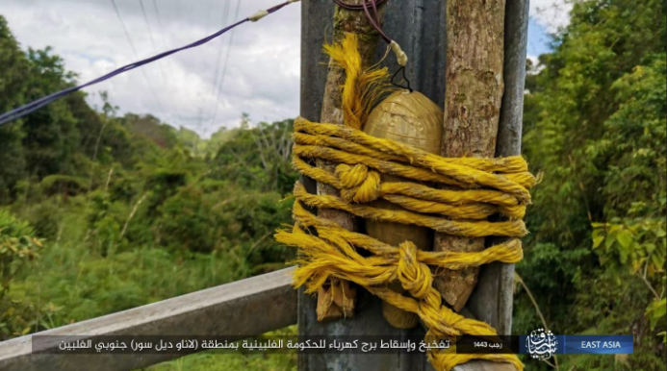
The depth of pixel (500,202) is 0.542 m.
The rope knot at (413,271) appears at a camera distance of 0.541 m.
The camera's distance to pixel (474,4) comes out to 0.532 m.
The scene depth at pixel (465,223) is 0.542 m.
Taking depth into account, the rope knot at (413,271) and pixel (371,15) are 0.258 m apart.
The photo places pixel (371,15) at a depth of 0.570 m.
